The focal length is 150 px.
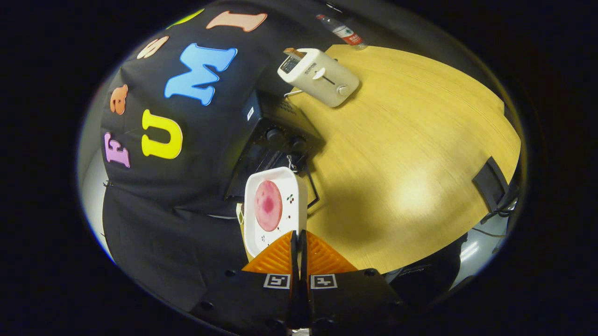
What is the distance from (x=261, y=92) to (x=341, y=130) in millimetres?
281

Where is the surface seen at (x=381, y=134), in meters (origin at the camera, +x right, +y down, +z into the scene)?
(0.167, -0.087, 0.280)

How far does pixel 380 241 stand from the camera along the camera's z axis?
0.692 ft

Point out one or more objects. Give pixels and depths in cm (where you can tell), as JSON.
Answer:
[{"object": "clear plastic bottle", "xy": [342, 31]}, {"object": "table", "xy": [402, 154], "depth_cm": 23.4}, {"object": "toaster oven", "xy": [271, 144], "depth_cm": 32.6}, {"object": "cream pop-up toaster", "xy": [318, 77], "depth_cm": 26.3}, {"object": "small dark block", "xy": [489, 183]}, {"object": "plate", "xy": [274, 210]}]

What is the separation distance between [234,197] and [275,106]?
33.8 centimetres

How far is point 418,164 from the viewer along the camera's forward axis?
20.1cm

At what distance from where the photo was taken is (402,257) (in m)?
0.161

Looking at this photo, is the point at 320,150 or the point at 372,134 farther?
the point at 320,150

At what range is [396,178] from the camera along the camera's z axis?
9.14 inches

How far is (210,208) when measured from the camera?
841 mm

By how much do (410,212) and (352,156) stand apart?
0.190 m

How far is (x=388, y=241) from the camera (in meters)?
0.199

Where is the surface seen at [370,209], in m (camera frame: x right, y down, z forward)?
(0.126, 0.085, 0.255)

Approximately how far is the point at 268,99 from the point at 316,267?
1.422 ft

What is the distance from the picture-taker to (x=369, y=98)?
0.320 m

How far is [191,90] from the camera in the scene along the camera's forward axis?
44.9cm

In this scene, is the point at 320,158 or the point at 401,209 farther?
the point at 320,158

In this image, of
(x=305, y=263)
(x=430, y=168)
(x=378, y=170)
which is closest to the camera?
(x=305, y=263)
